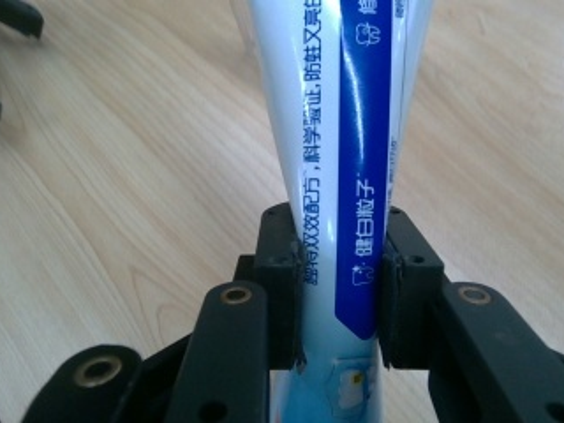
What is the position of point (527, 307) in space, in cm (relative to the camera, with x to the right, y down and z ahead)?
(13.2, 5.2, 19.9)

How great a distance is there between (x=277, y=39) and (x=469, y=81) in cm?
22.5

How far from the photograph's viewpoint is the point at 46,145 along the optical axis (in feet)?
0.897

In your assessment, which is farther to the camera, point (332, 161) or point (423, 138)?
point (423, 138)

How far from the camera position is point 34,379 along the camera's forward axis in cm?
21.7

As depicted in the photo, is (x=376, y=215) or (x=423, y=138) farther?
(x=423, y=138)

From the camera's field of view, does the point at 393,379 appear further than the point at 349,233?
Yes

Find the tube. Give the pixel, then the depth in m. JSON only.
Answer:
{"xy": [348, 177], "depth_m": 0.079}

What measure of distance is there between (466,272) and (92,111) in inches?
10.64

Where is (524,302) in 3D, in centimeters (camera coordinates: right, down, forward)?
(13.1, 4.9, 20.1)

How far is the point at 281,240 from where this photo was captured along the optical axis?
0.281 ft

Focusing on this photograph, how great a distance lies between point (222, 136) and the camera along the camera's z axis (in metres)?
0.260

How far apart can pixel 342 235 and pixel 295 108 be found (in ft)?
0.093

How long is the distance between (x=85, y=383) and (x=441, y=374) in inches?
2.42

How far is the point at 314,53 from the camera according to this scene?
0.074m

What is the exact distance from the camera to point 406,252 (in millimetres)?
78

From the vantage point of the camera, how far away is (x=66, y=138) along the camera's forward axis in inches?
10.77

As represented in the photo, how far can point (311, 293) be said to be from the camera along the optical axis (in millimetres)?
85
